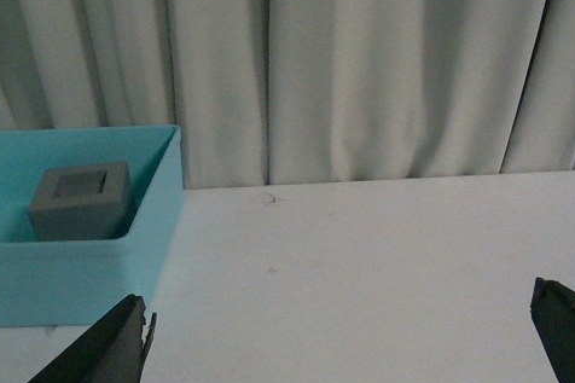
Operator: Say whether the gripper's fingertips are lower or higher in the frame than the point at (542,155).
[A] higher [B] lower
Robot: [B] lower
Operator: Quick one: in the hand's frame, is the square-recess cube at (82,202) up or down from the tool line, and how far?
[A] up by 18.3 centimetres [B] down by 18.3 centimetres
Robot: [B] down by 18.3 centimetres
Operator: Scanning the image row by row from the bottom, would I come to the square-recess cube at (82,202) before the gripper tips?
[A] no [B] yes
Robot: [A] no
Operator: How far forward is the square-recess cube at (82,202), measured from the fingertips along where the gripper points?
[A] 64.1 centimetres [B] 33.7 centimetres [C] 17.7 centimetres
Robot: [B] 33.7 centimetres
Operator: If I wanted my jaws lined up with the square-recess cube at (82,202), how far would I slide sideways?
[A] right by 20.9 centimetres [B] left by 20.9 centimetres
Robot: [B] left by 20.9 centimetres
